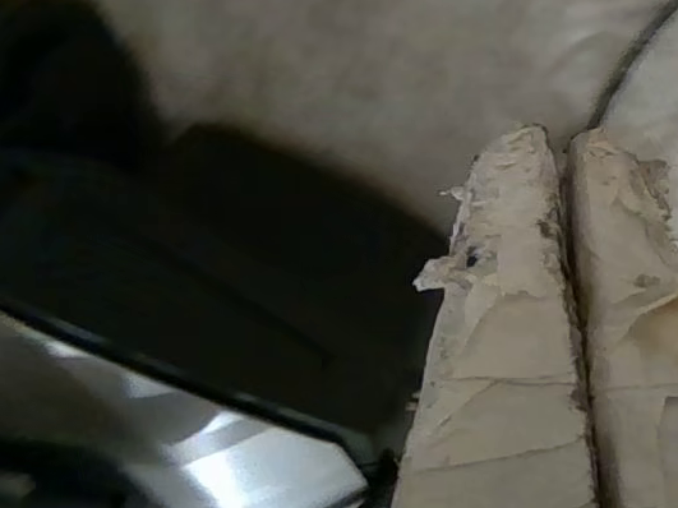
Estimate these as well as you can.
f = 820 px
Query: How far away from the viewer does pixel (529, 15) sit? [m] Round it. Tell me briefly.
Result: The distance from the camera to pixel (529, 15) is 0.42 meters.
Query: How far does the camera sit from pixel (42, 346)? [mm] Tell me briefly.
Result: Pixel (42, 346) sits 309 millimeters from the camera.
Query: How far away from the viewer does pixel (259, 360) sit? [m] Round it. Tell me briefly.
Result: From where the picture was taken, pixel (259, 360) is about 0.34 meters away.
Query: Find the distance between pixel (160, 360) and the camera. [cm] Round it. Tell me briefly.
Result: Pixel (160, 360) lies at roughly 32 centimeters from the camera.
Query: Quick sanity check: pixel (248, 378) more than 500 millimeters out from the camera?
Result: No.
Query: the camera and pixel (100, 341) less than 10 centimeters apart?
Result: No.
